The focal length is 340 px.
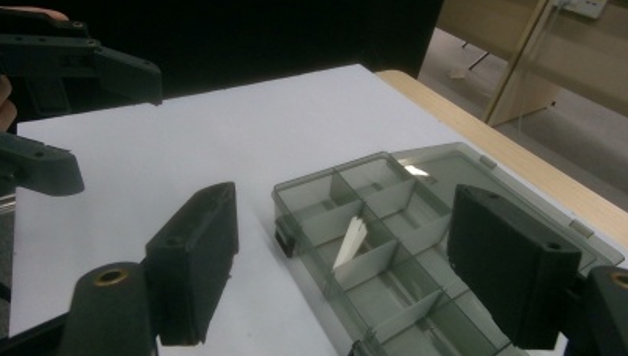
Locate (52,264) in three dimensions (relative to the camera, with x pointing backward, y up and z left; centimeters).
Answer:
(-27.0, -7.0, 21.1)

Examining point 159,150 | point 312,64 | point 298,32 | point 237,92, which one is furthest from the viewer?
point 312,64

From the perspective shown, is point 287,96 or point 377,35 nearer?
point 287,96

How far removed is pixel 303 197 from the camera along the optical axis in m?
0.320

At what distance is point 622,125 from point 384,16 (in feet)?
5.394

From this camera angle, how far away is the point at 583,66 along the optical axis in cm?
132.4

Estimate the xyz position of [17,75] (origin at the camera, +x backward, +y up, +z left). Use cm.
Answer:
(-18.9, 5.7, 16.6)

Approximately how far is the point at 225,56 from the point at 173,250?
36.28 inches

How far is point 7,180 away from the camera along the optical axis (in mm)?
139

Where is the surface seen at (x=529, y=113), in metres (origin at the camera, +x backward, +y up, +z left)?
(-1.855, 0.355, -1.181)

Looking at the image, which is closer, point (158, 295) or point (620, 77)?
point (158, 295)

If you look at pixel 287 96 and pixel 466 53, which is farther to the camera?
pixel 466 53

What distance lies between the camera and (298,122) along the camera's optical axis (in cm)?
45.1

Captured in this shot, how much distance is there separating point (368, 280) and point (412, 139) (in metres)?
0.228

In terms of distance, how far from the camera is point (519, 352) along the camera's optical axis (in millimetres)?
211

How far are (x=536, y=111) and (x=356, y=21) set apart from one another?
1.377 meters

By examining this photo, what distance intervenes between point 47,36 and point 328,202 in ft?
0.806

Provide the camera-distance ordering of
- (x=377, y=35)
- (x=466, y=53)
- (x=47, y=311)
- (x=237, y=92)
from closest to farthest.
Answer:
(x=47, y=311)
(x=237, y=92)
(x=377, y=35)
(x=466, y=53)

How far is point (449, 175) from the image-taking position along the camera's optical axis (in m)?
0.386

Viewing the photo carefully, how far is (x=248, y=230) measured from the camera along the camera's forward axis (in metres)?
0.312

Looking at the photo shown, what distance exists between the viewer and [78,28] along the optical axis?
0.671ft

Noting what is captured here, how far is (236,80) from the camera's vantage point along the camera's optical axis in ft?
3.121

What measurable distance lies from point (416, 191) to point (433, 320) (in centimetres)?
12.0
